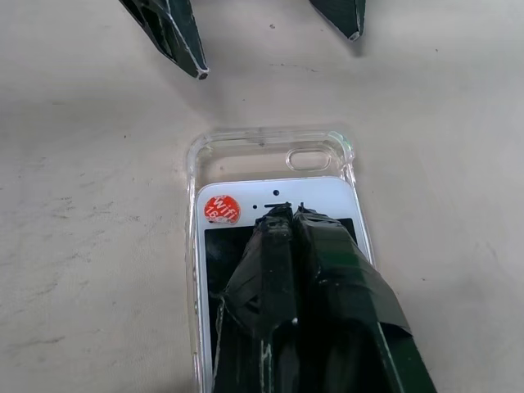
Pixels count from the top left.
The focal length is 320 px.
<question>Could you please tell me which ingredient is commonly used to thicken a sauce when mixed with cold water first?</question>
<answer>Cornstarch (cornflour).</answer>
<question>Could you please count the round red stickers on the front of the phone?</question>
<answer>One round red sticker.</answer>
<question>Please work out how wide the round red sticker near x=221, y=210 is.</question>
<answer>I'd say 0.011 metres.</answer>
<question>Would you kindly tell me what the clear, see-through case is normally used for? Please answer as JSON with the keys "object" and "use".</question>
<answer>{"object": "clear phone case", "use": "protecting a phone from knocks and scratches"}</answer>
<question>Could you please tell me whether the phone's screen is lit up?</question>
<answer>No, the phone's screen looks dark.</answer>
